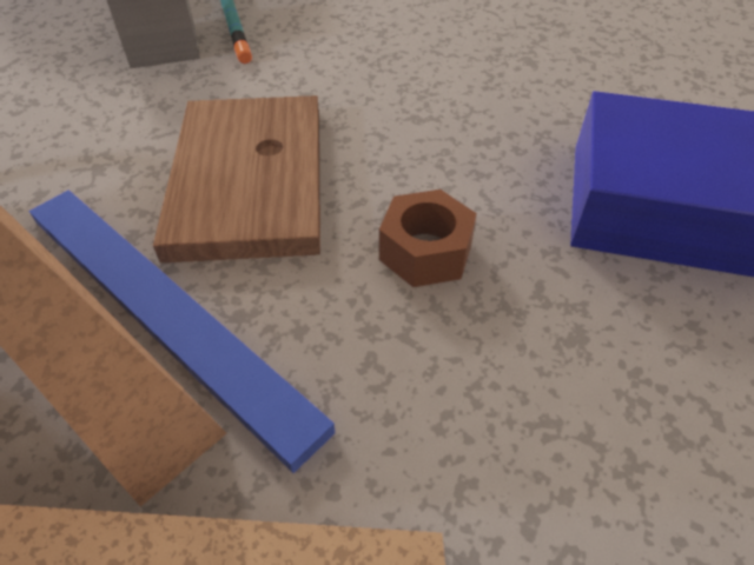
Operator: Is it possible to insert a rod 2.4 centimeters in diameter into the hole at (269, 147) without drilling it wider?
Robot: no
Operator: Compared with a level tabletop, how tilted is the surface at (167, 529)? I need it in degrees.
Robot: 15°
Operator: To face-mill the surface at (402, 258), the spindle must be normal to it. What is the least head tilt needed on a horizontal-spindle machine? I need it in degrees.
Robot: 0°
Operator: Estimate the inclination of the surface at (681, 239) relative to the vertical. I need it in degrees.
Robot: 0°
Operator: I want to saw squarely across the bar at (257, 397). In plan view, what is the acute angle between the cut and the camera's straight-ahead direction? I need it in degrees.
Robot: 43°
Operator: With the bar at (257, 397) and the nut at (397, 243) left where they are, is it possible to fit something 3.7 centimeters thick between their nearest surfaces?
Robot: yes
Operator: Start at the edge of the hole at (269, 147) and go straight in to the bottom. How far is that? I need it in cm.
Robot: 0.4 centimeters
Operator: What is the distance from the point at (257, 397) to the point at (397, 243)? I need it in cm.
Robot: 8.6 centimeters
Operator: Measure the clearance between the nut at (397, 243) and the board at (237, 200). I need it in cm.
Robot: 2.7 centimeters
